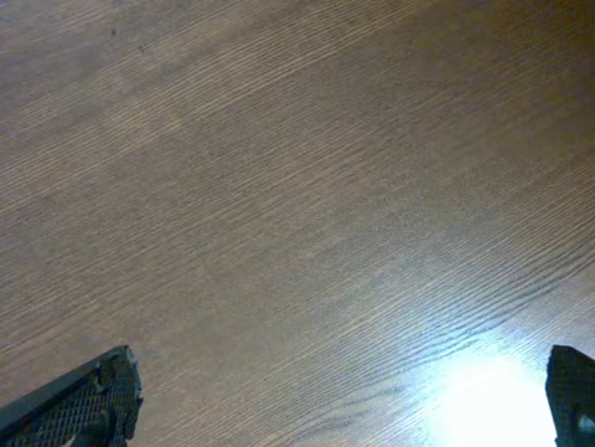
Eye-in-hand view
<question>Where along the depth axis is point x=405, y=30, counting from the camera?</question>
<answer>13.3 inches</answer>
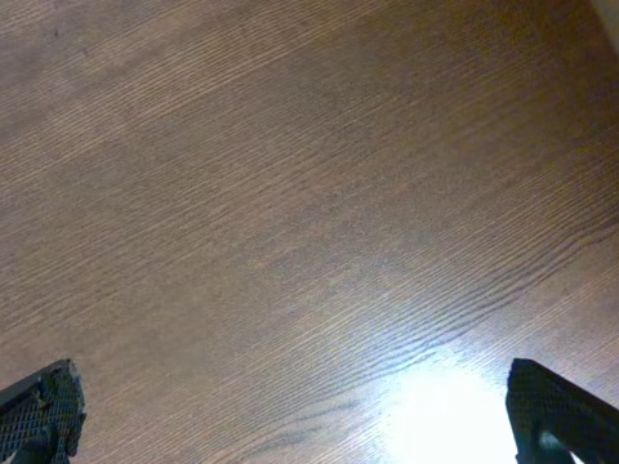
<question>Where along the depth axis is point x=573, y=159, counting from the camera?</question>
<answer>15.0 inches</answer>
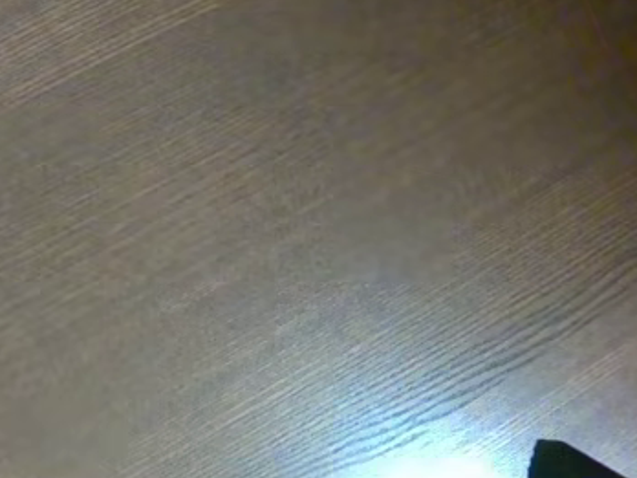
<question>Where along the depth axis is point x=443, y=275, counting from the camera?</question>
<answer>14.3 inches</answer>
